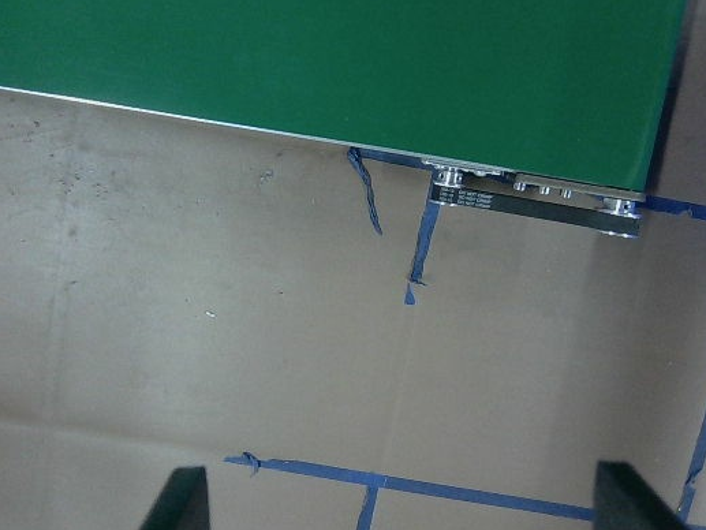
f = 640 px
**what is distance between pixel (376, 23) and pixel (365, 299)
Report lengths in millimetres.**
about 190 millimetres

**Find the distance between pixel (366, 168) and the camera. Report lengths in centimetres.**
about 44.1 centimetres

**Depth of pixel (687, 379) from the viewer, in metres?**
about 0.472 metres

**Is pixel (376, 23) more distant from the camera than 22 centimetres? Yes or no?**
yes

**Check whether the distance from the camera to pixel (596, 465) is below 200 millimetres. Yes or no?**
no

